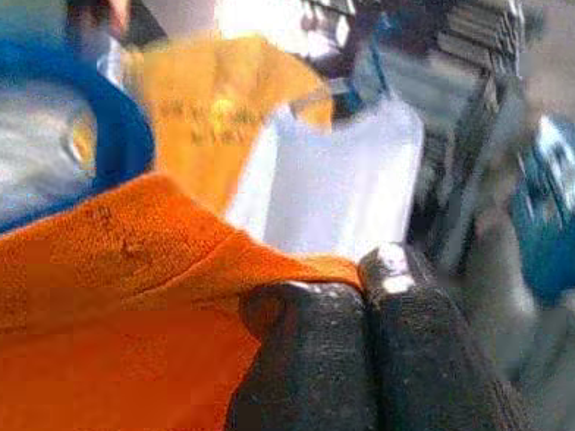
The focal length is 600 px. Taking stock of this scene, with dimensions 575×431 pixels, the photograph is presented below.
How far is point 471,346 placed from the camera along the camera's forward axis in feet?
0.226

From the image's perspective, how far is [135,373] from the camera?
0.099 meters

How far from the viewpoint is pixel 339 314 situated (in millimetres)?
75

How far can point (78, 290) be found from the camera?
0.283 ft

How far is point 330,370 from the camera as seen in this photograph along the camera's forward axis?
0.209 ft

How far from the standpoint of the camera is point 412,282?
0.264ft

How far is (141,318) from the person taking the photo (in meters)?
0.092

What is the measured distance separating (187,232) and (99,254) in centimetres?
1.3

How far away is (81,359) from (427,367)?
0.061 m

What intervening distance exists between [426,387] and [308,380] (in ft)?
0.040

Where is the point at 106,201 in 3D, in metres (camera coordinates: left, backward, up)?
(0.025, -0.082, 0.002)

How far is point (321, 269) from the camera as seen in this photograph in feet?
0.286

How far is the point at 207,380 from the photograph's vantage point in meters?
0.101

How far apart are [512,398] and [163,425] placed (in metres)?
0.065

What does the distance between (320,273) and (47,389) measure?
0.170ft

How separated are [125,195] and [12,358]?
0.039 meters

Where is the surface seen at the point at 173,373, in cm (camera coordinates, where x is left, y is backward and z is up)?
(1.9, -10.0, -2.7)

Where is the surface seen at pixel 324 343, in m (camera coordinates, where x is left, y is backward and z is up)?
(-0.004, -0.068, -0.015)
